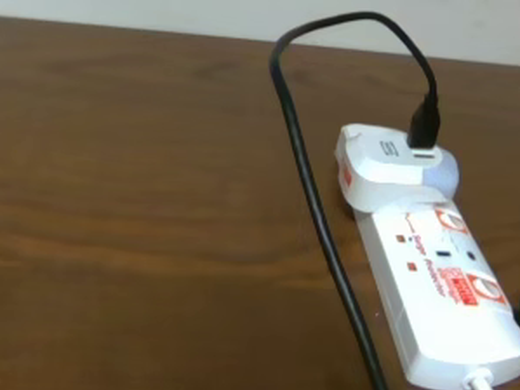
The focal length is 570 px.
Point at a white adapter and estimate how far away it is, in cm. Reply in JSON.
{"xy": [454, 328], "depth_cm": 26.9}
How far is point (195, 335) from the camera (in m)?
0.282
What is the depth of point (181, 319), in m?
0.289
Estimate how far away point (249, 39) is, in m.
0.610
